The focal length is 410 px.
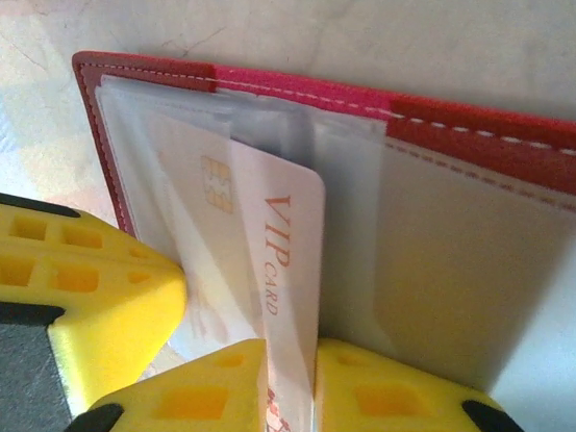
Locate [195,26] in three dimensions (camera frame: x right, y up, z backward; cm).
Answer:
(-2.0, 4.2, -8.8)

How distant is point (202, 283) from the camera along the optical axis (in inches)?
4.24

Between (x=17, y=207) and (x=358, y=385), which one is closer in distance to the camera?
(x=358, y=385)

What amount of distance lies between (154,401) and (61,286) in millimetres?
43

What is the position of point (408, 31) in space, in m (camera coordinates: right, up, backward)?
(0.017, 0.025, -0.056)

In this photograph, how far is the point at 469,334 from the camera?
0.065 m

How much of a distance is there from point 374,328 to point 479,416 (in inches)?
0.93

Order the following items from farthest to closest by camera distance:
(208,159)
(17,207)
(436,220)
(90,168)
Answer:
(90,168) → (17,207) → (208,159) → (436,220)

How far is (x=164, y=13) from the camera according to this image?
0.309ft

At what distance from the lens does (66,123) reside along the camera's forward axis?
0.566 feet

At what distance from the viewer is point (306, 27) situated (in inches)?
2.66

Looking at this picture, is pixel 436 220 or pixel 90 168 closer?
pixel 436 220

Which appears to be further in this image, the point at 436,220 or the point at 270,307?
the point at 270,307

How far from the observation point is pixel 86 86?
116 mm

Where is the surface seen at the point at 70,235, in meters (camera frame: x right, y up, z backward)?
(-0.058, -0.005, -0.109)

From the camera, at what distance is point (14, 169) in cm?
28.8

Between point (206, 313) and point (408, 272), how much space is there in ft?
0.211

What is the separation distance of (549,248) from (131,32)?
108 mm

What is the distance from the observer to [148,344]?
10.3cm

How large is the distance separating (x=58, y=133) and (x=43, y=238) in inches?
3.99

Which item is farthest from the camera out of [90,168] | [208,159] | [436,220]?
[90,168]

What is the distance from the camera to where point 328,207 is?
0.073m
